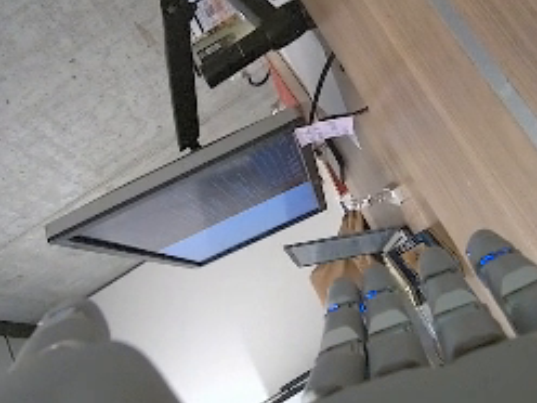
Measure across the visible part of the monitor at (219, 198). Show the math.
True span ≈ 35.0 cm
Edges: (105, 250), (308, 158)
Span in the image = √((308 − 105)² + (250 − 158)²) = 223 px
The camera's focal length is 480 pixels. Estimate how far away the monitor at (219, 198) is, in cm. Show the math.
Distance = focal length × true span ÷ span in the image = 480 × 35.0 ÷ 223 = 75.3 cm
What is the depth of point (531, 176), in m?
0.32
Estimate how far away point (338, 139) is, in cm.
109.4
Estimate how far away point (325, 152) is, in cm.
135.6
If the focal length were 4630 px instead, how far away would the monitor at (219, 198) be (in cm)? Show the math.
Distance = focal length × true span ÷ span in the image = 4630 × 35.0 ÷ 223 = 726.7 cm
